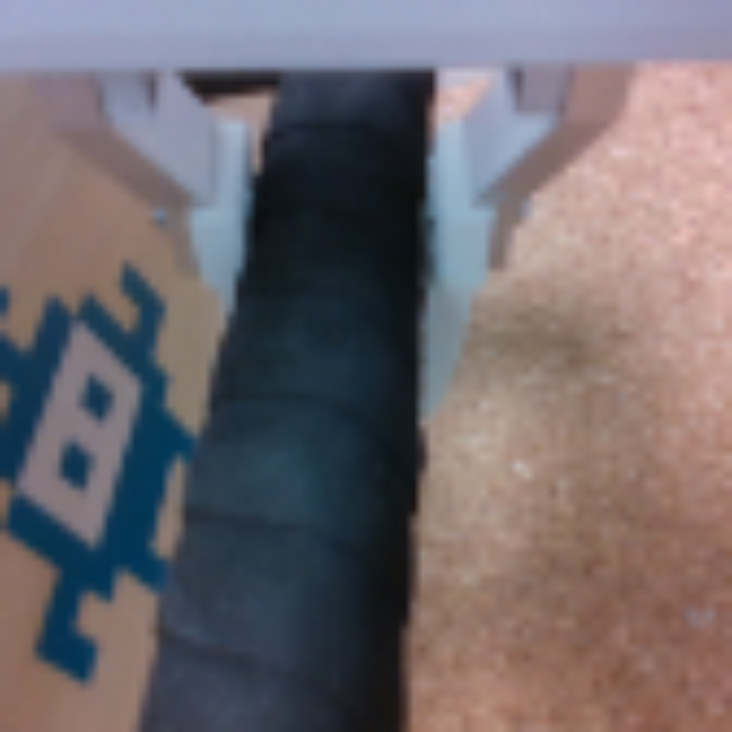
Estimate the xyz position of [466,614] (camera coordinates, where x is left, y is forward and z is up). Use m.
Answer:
(-0.026, 0.259, -0.070)

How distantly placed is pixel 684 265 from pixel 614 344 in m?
0.037

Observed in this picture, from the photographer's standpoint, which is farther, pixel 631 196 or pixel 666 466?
pixel 631 196

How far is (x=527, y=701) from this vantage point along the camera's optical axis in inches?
9.48

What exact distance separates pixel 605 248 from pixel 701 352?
5.5cm

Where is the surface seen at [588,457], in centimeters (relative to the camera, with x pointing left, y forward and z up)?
(-6.4, 27.3, -2.7)

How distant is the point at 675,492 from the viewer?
258 mm

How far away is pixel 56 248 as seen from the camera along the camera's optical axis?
15.5 centimetres

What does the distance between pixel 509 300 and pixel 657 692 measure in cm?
13.7

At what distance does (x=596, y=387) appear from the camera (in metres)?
0.286

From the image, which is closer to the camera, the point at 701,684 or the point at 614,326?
the point at 701,684

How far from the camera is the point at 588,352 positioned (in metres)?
0.294

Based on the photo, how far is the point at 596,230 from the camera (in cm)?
32.1

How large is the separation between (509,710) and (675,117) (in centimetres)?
21.9

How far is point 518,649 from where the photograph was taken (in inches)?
9.80

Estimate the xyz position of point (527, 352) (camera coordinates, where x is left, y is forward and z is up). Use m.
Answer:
(-0.050, 0.302, 0.005)

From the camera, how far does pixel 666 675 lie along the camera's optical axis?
0.233 metres

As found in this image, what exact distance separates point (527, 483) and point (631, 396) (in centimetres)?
4.2

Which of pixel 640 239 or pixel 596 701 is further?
pixel 640 239

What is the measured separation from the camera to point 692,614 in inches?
9.38

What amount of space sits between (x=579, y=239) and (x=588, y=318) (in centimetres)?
3.5
